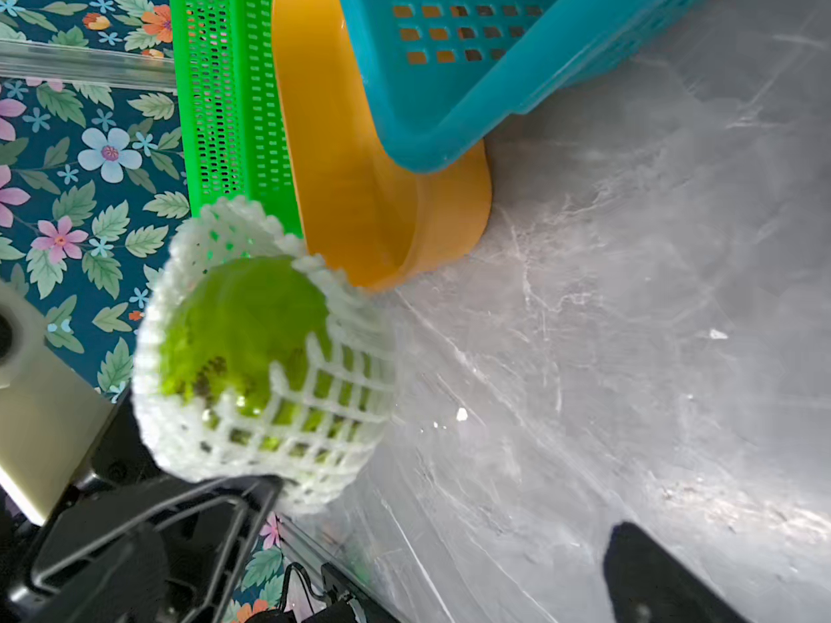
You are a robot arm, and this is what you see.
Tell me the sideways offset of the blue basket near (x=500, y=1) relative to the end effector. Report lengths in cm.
right: 5.7

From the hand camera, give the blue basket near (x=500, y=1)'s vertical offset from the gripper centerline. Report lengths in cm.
up: 10.8

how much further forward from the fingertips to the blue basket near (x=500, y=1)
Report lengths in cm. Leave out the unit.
17.8

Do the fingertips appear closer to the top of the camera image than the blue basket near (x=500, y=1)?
no

